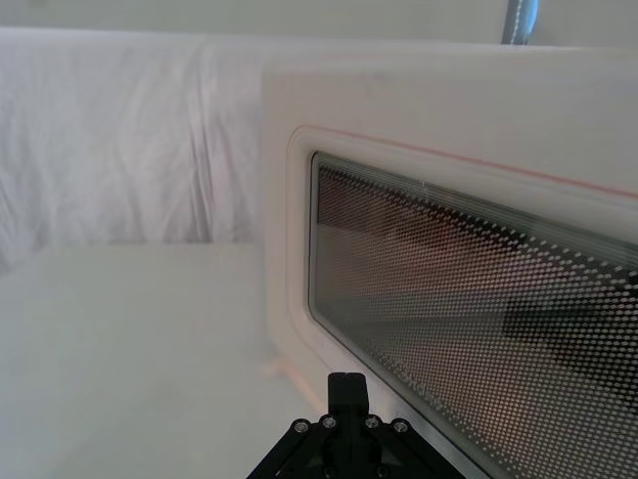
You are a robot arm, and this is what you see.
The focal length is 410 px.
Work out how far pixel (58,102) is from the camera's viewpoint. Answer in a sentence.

From where the picture was taken, pixel (58,102) is about 60.8 centimeters away.

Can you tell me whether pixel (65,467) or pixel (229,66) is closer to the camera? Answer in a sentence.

Comparing how far pixel (65,467) and pixel (229,66) are from the camera, the nearer is pixel (65,467).

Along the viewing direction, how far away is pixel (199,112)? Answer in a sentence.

Pixel (199,112) sits 63.1 centimeters from the camera.

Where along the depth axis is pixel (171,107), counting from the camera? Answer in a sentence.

In this image, the depth of pixel (171,107) is roughly 62.4 centimeters.

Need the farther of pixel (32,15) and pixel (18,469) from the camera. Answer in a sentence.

In this photo, of pixel (32,15) and pixel (18,469), the more distant one is pixel (32,15).

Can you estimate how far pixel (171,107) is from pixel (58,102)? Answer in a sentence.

The vector from pixel (58,102) to pixel (171,107) has a length of 16.5 centimeters.

